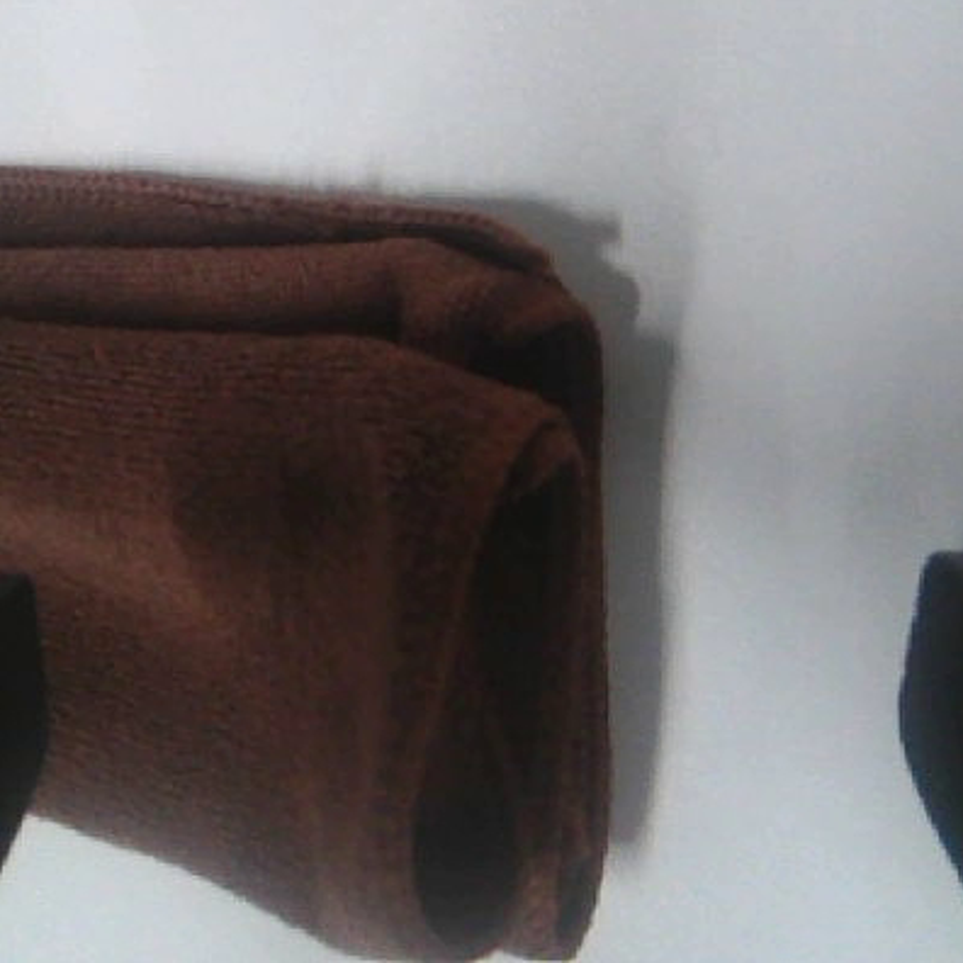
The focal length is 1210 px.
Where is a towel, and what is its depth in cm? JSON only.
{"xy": [62, 361], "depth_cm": 16.7}
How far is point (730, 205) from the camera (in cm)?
16.1
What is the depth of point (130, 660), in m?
0.163
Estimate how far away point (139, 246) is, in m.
0.183
